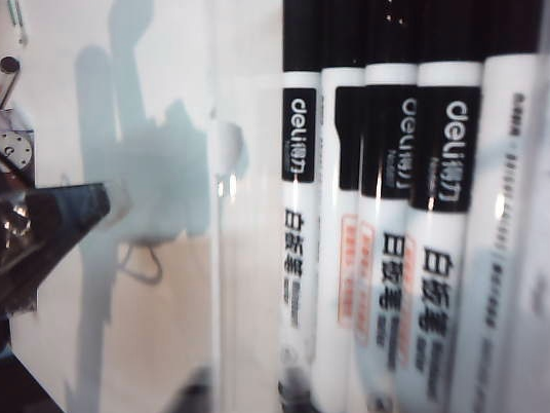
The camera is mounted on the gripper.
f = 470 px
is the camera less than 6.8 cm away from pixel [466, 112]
no
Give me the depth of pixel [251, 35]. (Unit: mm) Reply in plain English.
In this image, the depth of pixel [251, 35] is roughly 176 mm.
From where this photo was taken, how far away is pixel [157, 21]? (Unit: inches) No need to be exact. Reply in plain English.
The distance from the camera to pixel [157, 21] is 9 in.
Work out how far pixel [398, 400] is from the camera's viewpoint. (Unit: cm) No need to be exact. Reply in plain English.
In camera coordinates, pixel [398, 400] has a depth of 12 cm.
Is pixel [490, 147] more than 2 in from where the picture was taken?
yes
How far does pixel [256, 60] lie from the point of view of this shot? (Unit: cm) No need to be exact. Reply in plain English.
The z-distance from the camera to pixel [256, 60] is 18 cm.
